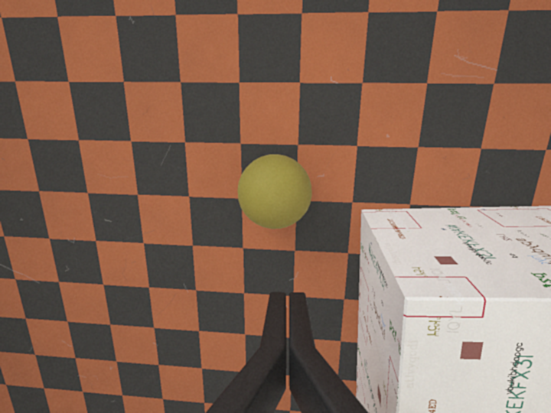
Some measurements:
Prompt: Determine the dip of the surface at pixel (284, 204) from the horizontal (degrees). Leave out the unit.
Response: 21

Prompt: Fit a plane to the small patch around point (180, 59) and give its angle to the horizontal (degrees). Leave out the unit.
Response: 0

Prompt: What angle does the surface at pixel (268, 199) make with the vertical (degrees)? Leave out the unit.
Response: 83

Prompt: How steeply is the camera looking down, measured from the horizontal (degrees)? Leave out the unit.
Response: 72

